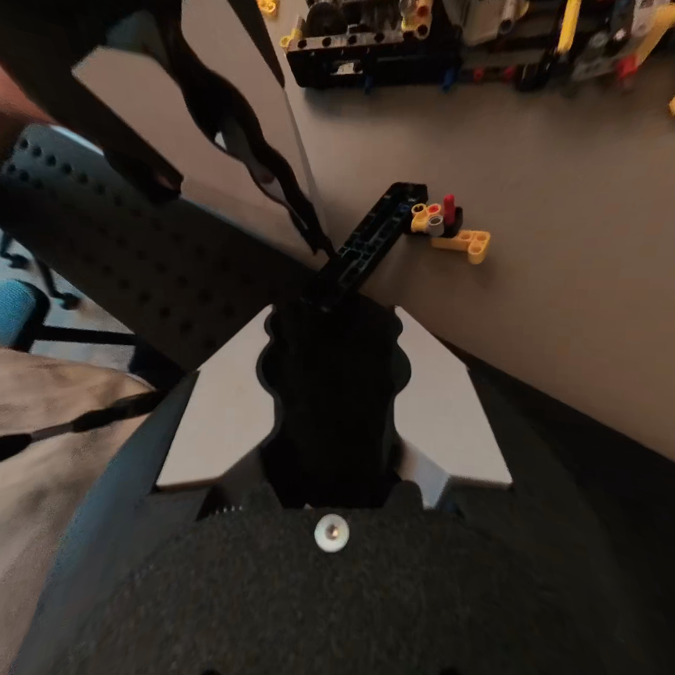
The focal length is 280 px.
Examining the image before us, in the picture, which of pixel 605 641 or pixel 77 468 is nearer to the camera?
pixel 605 641

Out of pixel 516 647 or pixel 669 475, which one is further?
pixel 669 475

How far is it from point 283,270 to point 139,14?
11.2 centimetres

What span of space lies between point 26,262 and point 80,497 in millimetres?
1814

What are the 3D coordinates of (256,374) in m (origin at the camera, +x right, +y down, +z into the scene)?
(-0.026, 0.012, 0.091)

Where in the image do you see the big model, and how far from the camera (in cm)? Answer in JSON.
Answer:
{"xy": [456, 40], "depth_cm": 15.0}

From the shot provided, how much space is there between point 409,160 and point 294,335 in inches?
5.11

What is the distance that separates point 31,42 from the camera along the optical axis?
0.09 m

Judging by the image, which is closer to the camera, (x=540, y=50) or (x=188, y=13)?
(x=188, y=13)

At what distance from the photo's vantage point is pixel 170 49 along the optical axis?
0.12m

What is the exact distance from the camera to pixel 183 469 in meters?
0.06

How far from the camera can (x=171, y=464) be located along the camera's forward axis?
0.212ft

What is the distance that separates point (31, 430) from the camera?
0.529 ft

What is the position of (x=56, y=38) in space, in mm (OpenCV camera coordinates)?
(-88, -94, 89)

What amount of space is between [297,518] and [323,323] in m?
0.12

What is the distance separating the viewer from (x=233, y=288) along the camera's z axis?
0.577ft

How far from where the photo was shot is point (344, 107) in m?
0.19

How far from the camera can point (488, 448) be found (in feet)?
0.22
